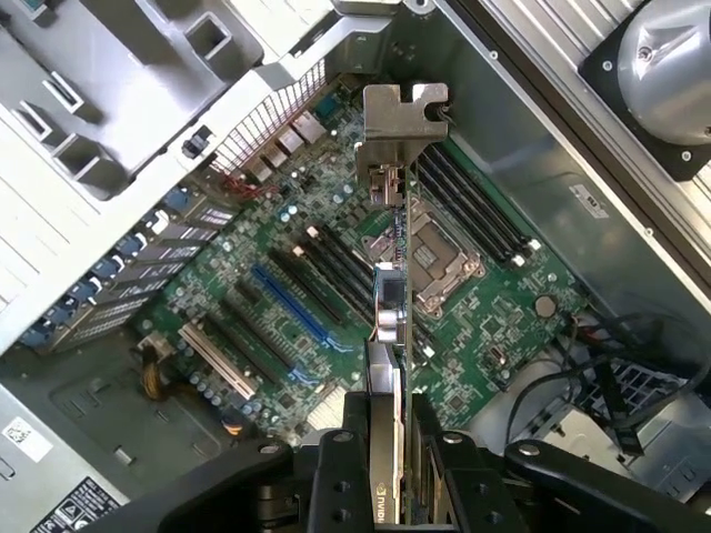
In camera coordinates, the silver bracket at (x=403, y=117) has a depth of 146 mm.
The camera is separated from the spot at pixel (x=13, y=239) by 396 mm.
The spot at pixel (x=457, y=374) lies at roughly 408 mm from the camera.
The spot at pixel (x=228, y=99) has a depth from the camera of 237 mm.
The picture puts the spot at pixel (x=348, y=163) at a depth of 390 mm.
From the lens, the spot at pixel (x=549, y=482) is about 101 mm away.
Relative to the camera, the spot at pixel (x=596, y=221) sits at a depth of 303 mm.
